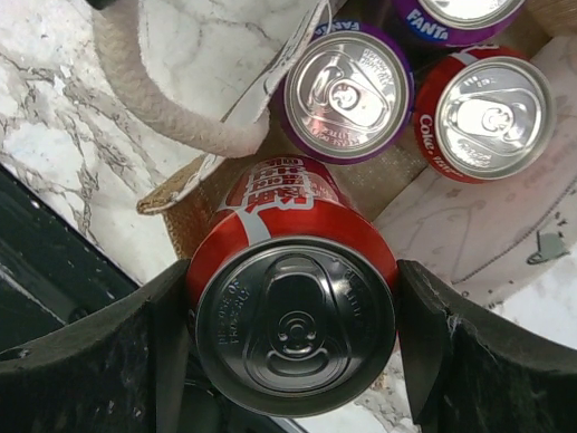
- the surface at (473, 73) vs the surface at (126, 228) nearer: surface at (473, 73)
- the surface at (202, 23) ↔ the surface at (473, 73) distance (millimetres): 184
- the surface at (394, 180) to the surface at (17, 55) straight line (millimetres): 269
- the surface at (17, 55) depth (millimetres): 301
